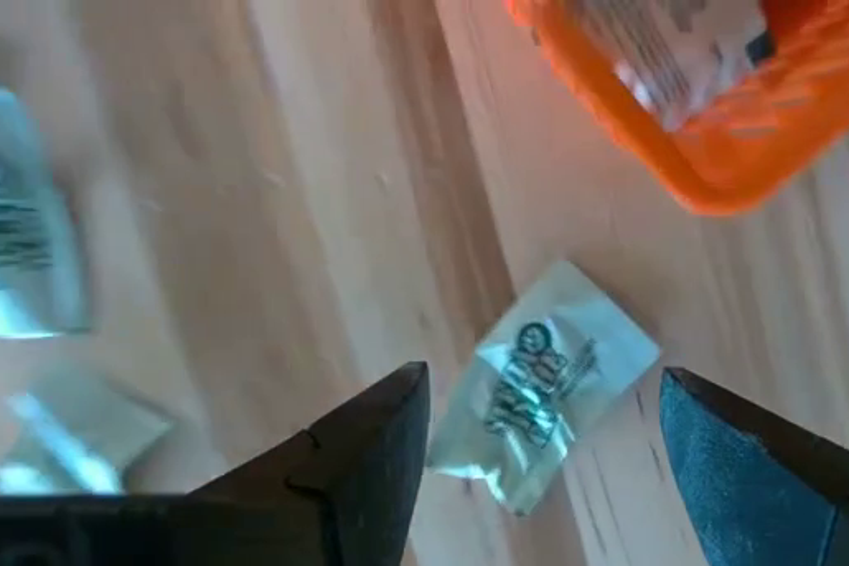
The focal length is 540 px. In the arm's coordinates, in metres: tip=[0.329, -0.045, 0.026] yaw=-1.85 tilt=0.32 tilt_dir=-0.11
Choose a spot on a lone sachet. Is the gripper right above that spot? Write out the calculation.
Lone sachet: pixel (534, 405)
Going straight down, the gripper lands at: (551, 374)
Offset right in the image ≈ -0.004 m
Offset up in the image ≈ -0.007 m
Image right, in the arm's axes = (cos(yaw), sin(yaw)) = (cos(-1.85), sin(-1.85)) = (-0.276, -0.961)
Image up, in the arm's axes = (-sin(yaw), cos(yaw)) = (0.961, -0.276)
Move = offset right * image right + offset up * image up = -0.004 * (-0.276, -0.961) + (-0.007) * (0.961, -0.276) = (-0.006, 0.006) m
Target = tip + move = (0.329, -0.045) + (-0.006, 0.006) = (0.323, -0.039) m
Length of the move = sqrt((-0.006)^2 + 0.006^2) = 0.008 m
Lined up (within 0.02 m)? 0.008 < 0.02, so yes
